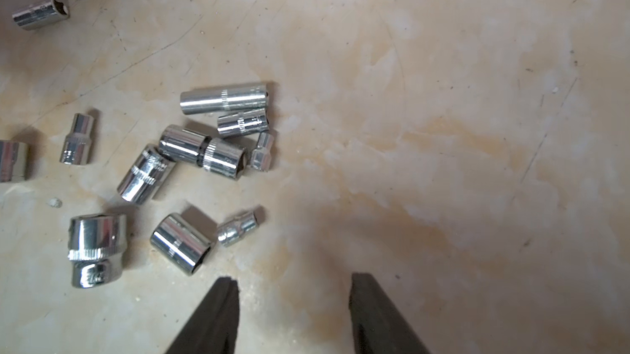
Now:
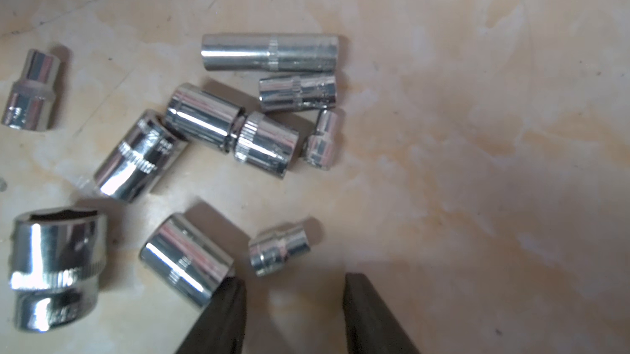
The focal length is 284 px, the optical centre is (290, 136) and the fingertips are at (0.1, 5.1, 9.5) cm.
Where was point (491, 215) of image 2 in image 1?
[384, 193]
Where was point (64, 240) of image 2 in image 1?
[99, 229]
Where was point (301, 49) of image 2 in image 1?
[242, 95]
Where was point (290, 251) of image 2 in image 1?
[244, 229]
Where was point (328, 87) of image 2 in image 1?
[260, 117]
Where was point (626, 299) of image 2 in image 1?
[488, 245]
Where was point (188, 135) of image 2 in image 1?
[175, 158]
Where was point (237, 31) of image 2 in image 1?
[205, 87]
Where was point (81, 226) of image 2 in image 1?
[109, 220]
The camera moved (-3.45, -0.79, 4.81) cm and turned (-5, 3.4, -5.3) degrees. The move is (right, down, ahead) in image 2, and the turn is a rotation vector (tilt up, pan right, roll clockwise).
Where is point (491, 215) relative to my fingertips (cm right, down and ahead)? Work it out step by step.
Same point in image 1: (384, 193)
Lens distortion: small
Without the rotation = (384, 193) rotated by (5, -3.4, 5.3) degrees = (360, 174)
Disparity in x = 360 - 491 = -131 px
Pixels from centre = 360 - 290 = 70 px
Depth = (focal length · move right - pixels from centre · move ahead) / disparity = (284 · (-3.45) - 70 · 4.81) / (-131) = (-979.8 - 336.7) / (-131) = -1316.5 / (-131) = 10.0 cm
Right of the camera ≈ 7.1 cm
Down from the camera ≈ 2.6 cm
Offset = (right, down, depth) - fingertips = (7.1, 2.6, 10.0) - (0.1, 5.1, 9.5) = (7.0, -2.5, 0.5) cm
Would closing now pinch that exact spot? no
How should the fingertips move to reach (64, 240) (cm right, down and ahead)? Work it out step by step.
Same point in image 1: (99, 229)
Lens distortion: small
Without the rotation = (99, 229) rotated by (5, -3.4, 5.3) degrees = (71, 187)
Disparity in y = 187 - 240 = -53 px
Pixels from centre = 187 - 136 = 51 px
Depth = (focal length · move down - pixels from centre · move ahead) / disparity = (284 · (-0.79) - 51 · 4.81) / (-53) = (-224.36 - 245.31) / (-53) = -469.67 / (-53) = 8.9 cm
Right of the camera ≈ -7.1 cm
Down from the camera ≈ 3.0 cm
Offset = (right, down, depth) - fingertips = (-7.1, 3.0, 8.9) - (0.1, 5.1, 9.5) = (-7.2, -2.1, -0.6) cm
Would closing now pinch that exact spot? no
